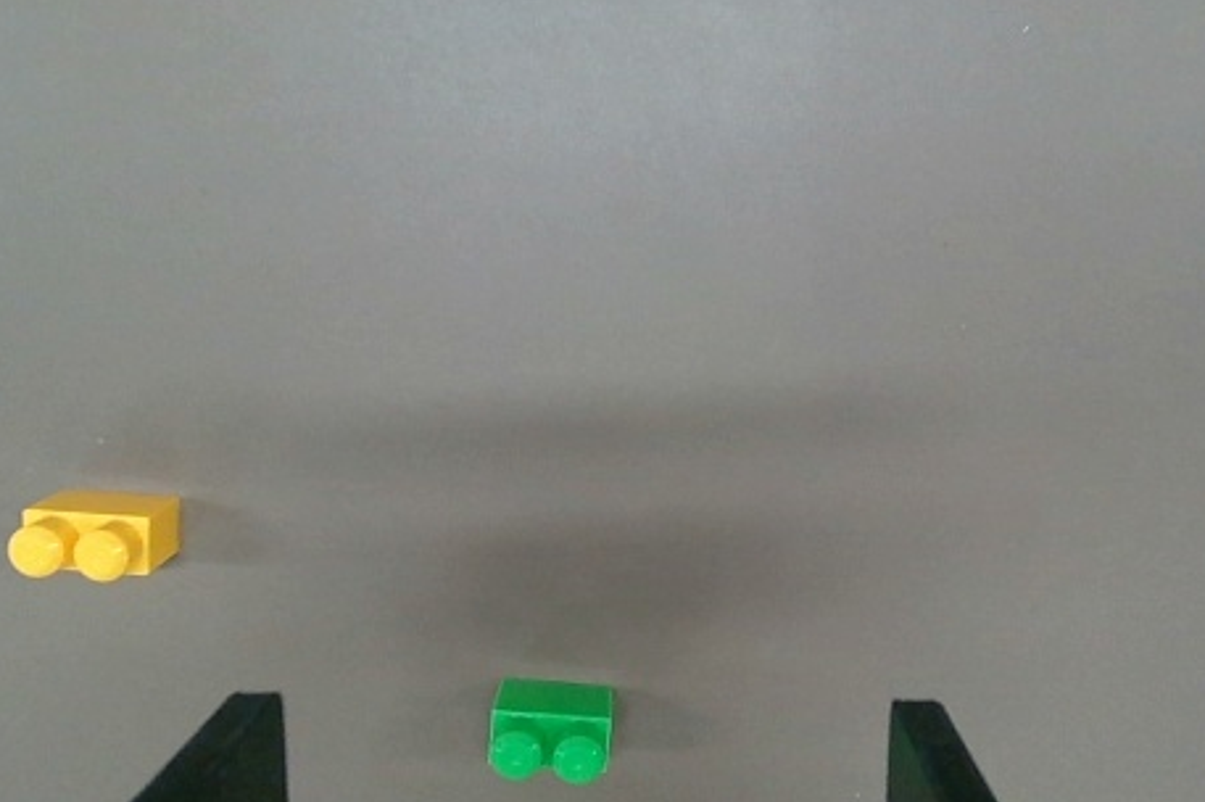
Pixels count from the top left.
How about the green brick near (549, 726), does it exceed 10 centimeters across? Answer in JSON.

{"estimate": false}

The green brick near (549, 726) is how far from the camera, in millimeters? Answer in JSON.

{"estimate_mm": 529}

